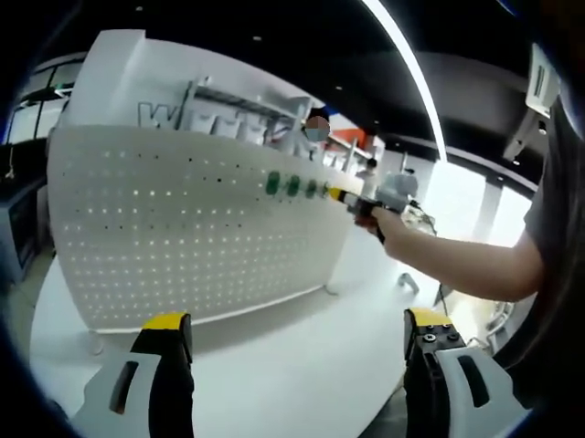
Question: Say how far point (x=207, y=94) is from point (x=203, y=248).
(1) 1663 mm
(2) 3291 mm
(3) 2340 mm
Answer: (3)

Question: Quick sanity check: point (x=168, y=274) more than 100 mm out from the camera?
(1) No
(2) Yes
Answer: (2)

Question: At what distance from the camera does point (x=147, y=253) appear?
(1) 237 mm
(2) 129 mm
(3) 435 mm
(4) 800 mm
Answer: (1)

